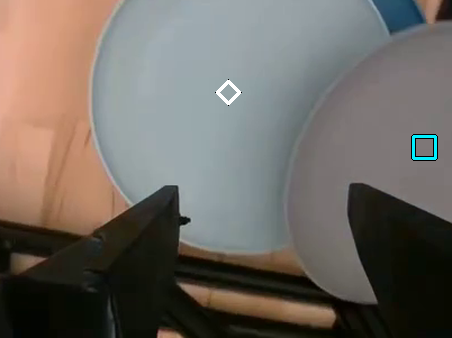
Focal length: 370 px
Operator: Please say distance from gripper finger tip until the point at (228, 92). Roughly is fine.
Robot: 23 cm
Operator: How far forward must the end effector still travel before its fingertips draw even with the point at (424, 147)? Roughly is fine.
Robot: 23 cm
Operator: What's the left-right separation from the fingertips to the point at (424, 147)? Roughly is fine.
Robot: Right: 17 cm
